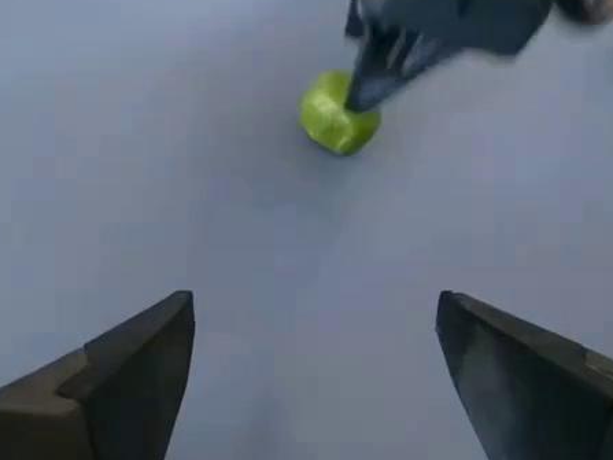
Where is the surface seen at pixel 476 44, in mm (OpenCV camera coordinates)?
(58, -63, 154)

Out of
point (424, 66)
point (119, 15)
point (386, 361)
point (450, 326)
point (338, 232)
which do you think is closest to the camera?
point (450, 326)

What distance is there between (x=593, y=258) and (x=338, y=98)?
19.9 centimetres

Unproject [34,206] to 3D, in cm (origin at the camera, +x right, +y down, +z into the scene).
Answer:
(-15.6, -1.3, 24.4)

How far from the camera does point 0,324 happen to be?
210 millimetres

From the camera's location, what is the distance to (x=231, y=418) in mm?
211

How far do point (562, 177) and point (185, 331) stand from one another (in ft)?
1.071

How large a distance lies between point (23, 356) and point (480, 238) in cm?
27.0

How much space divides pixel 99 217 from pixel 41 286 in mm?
49

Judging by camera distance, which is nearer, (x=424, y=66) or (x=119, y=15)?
(x=424, y=66)

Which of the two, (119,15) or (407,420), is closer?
(407,420)

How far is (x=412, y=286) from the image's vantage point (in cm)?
26.7

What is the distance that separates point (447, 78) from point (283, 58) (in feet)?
0.440

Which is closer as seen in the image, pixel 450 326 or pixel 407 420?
pixel 450 326

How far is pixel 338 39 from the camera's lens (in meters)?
0.364

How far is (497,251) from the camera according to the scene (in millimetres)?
291

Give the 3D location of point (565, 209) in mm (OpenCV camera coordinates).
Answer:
(181, -14, 321)

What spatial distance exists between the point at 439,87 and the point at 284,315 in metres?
0.229

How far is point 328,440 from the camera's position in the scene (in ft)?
0.706

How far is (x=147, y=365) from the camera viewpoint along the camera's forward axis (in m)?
0.075

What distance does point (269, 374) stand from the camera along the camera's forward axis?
225mm

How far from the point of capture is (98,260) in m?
0.236

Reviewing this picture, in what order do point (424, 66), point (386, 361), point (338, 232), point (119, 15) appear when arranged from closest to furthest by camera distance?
point (424, 66) < point (386, 361) < point (338, 232) < point (119, 15)
